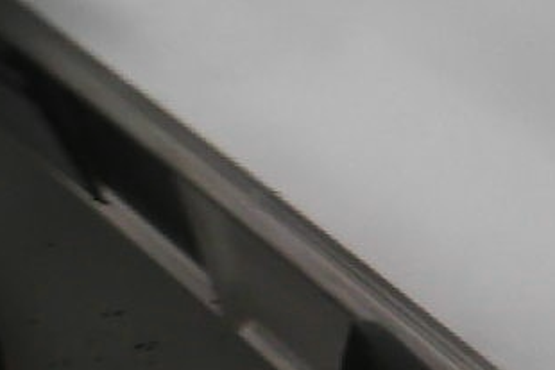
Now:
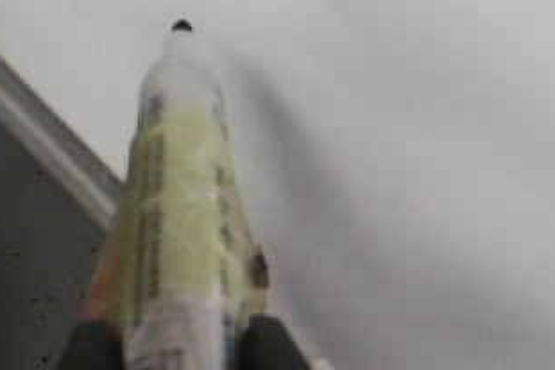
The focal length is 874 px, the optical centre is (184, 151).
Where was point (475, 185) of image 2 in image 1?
[386, 25]
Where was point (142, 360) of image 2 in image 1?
moved
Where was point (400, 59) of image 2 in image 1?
out of view
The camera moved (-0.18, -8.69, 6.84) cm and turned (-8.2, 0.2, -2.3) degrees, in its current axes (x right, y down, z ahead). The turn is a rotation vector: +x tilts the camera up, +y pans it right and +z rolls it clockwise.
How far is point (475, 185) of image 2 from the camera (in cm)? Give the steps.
Match in image 1: (386, 25)
Lens distortion: small
Without the rotation = (386, 25) rotated by (8.2, -0.2, 2.3) degrees = (397, -98)
Disparity in y = -98 − 185 = -283 px
Pixels from centre = -98 − 151 = -249 px
Depth = (focal length × move down − pixels from centre × move ahead) ÷ disparity = (874 × (-8.69) − (-249) × 6.84) ÷ (-283) = (-7595.06 − (-1703.16)) ÷ (-283) = -5891.9 ÷ (-283) = 20.8 cm
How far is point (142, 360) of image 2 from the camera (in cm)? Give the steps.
Match in image 1: it moved, so can't triangulate
Depth by eye ≈ 10.0 cm
